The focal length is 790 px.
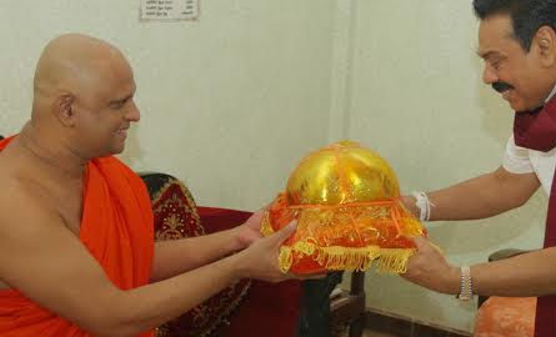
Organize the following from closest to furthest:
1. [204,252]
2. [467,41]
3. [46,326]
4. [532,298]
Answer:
1. [46,326]
2. [204,252]
3. [532,298]
4. [467,41]

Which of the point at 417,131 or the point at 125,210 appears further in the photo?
the point at 417,131

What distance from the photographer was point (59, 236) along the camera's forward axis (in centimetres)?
193

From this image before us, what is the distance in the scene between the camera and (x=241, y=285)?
3.09 m

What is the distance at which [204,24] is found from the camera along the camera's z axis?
348 cm

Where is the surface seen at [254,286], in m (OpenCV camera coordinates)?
(-0.09, 0.47, 3.14)

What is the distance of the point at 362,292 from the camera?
3.68 meters

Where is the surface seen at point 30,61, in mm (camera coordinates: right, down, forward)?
(-864, -375, 2813)

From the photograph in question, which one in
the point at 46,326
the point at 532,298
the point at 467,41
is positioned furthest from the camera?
the point at 467,41

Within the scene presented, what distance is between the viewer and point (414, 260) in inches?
85.2

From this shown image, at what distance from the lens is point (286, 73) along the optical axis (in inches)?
159

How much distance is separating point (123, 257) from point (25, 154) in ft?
1.27

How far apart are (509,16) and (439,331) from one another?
8.11ft

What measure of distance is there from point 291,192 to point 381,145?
82.1 inches

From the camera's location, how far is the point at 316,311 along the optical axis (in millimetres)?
2653

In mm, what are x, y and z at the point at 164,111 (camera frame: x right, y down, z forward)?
(-477, -240, 3353)

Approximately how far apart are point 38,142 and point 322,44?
7.95 feet

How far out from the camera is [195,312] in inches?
115

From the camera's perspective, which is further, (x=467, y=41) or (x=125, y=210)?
(x=467, y=41)

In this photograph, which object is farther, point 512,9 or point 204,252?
point 204,252

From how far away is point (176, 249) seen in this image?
8.40ft

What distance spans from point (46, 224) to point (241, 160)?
6.47ft

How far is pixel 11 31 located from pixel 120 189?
817 millimetres
